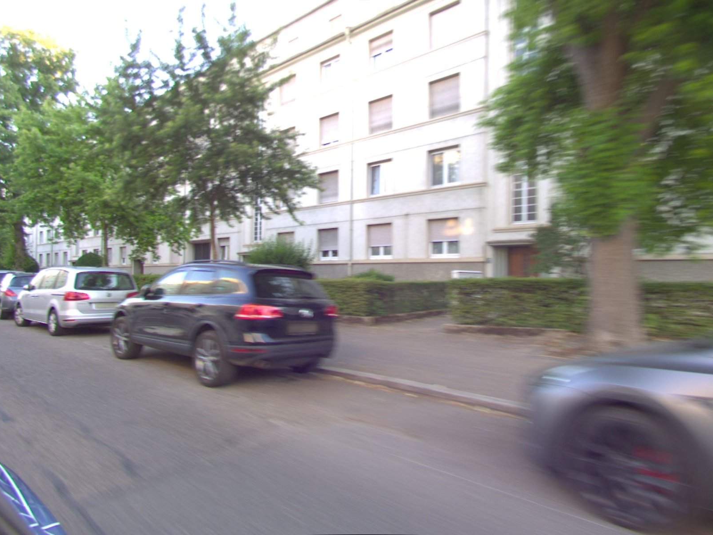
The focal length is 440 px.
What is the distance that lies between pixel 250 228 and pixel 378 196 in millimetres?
11164

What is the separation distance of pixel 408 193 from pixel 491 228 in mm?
4364

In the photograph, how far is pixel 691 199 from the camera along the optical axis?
8.72 m

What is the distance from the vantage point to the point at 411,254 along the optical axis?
65.9ft

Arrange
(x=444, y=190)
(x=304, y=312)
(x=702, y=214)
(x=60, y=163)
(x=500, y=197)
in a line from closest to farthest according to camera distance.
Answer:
(x=304, y=312)
(x=702, y=214)
(x=500, y=197)
(x=444, y=190)
(x=60, y=163)

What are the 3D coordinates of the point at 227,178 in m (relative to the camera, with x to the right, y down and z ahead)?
(-4.43, -2.96, 15.37)

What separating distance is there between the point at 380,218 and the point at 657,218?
45.9 feet

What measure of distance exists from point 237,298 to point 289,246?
594 inches

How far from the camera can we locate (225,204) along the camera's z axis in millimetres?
17577

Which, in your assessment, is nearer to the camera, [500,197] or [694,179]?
[694,179]

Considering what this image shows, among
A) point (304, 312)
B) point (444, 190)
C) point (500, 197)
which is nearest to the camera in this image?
point (304, 312)

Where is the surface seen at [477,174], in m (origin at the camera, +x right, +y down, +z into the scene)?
(4.91, -3.66, 17.95)

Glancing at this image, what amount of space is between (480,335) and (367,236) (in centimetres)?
1280

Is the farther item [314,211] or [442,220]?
[314,211]

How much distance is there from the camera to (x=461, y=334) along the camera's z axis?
10.2 metres

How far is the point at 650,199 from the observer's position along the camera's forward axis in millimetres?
6724

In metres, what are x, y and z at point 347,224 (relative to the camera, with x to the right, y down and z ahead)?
(-0.43, -2.15, 22.84)

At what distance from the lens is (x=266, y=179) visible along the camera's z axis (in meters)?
14.8

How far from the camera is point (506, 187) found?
17.4 meters

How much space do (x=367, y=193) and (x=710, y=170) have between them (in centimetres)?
1552

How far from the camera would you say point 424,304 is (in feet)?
47.9

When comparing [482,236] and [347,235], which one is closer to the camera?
[482,236]

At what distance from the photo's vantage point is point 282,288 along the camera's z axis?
6100 millimetres
